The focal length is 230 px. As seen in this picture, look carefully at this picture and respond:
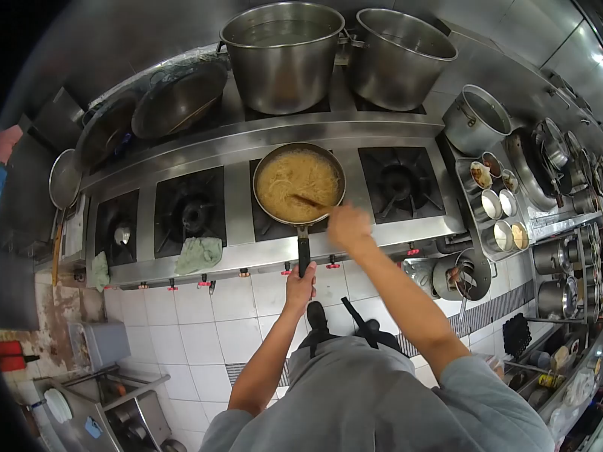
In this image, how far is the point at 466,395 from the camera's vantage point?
6.74 inches

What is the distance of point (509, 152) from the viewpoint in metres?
0.852

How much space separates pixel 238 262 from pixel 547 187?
5.224 ft

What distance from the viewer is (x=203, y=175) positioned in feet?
2.664

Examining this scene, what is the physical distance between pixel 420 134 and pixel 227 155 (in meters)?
0.800

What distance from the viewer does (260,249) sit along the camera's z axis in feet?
2.437

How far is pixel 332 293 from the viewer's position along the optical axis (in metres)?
1.396

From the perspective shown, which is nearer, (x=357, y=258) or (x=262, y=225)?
(x=357, y=258)

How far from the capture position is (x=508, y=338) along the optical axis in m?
1.199

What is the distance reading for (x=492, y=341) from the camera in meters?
1.229

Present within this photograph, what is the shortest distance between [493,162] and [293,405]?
42.44 inches

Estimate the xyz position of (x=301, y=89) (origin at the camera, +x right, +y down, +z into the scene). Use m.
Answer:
(-0.013, -0.458, 0.683)

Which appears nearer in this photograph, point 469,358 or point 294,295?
point 469,358

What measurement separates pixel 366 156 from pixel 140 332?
1.848m

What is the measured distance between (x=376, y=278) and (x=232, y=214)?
21.07 inches

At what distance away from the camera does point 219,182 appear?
793 mm

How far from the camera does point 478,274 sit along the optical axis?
36.12 inches

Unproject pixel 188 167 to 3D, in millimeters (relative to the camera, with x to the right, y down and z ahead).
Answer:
(-457, -236, 837)

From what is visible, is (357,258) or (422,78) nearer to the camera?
(357,258)

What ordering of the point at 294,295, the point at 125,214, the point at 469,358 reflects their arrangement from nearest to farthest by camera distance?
the point at 469,358 → the point at 294,295 → the point at 125,214

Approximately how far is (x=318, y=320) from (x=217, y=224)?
2.923ft

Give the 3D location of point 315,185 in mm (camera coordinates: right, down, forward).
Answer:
(42, -132, 738)

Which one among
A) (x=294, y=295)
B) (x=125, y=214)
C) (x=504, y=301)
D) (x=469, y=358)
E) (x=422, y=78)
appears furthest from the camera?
(x=504, y=301)
